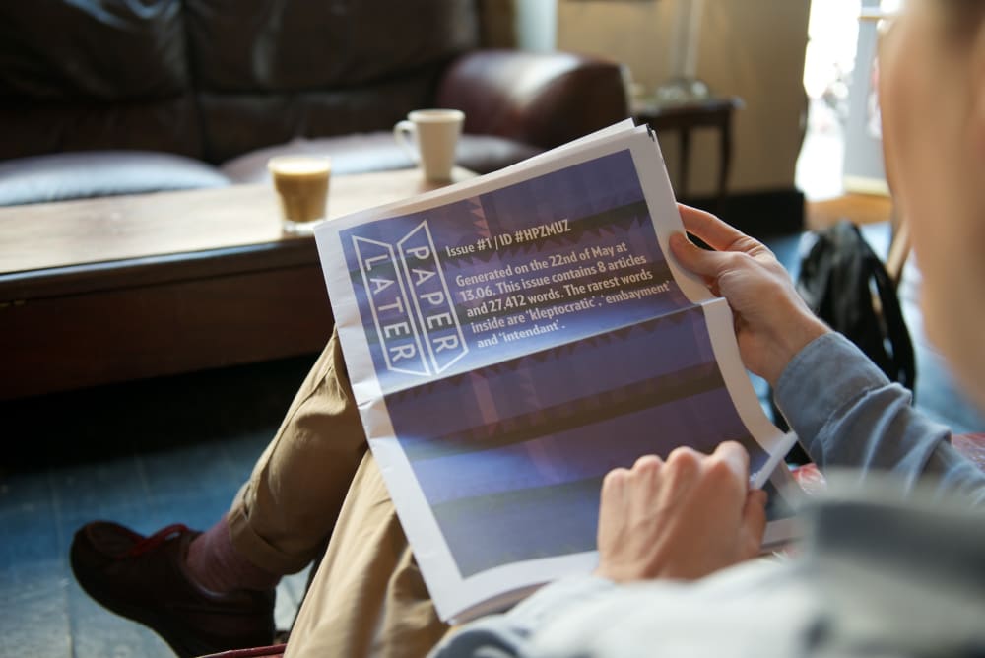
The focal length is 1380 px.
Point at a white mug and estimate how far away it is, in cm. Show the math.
Position in the image: (431, 140)
Edges: (426, 109), (439, 180)
Size in pixels = sqrt((439 - 426)**2 + (180 - 109)**2) = 72 px
Real size ~ 12.3 cm
Depth = focal length * real size / size in pixels = 1380 * 12.3 / 72 = 235.8 cm
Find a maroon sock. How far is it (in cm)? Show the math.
Position in the image: (224, 563)
Edges: (191, 544), (271, 588)
Size in pixels = sqrt((271 - 191)**2 + (588 - 544)**2) = 91 px
Real size ~ 10.3 cm
Depth = focal length * real size / size in pixels = 1380 * 10.3 / 91 = 156.2 cm
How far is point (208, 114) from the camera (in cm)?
310.5
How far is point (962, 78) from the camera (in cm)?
100.8
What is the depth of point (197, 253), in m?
1.941
